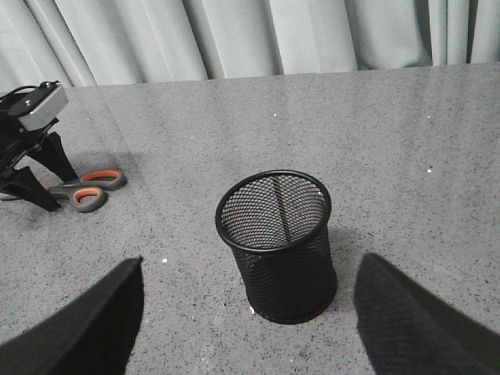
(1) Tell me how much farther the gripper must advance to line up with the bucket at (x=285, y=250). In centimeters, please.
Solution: It's 12.9 cm.
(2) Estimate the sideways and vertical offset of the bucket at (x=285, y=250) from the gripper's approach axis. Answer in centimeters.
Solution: The gripper should go 2.4 cm right and 6.7 cm down.
